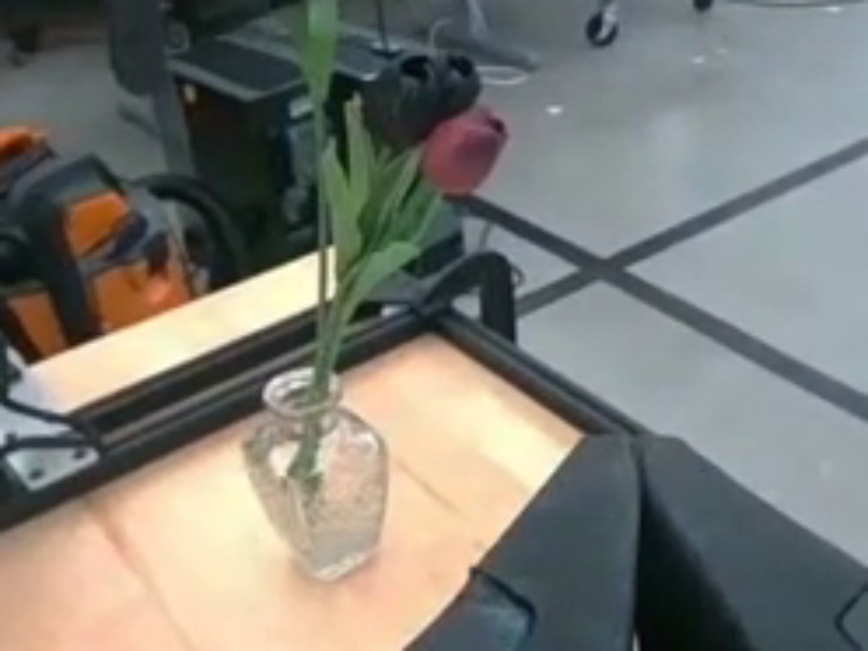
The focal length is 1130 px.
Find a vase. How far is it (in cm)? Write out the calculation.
Pixel: (309, 446)
Opposite edges: (263, 390), (373, 548)
Span in the image = √((373 - 263)² + (548 - 390)²) = 193 px
True span ≈ 12.1 cm
Distance from the camera = focal length · true span / span in the image = 1130 · 12.1 / 193 = 70.8 cm
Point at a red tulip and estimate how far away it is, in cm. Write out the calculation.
Pixel: (467, 145)
Opposite edges: (431, 182), (495, 118)
Span in the image = √((495 - 431)² + (182 - 118)²) = 91 px
True span ≈ 4.3 cm
Distance from the camera = focal length · true span / span in the image = 1130 · 4.3 / 91 = 53.4 cm
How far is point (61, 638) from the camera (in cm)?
66.9
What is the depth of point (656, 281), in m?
2.68
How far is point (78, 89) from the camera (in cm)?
379.8
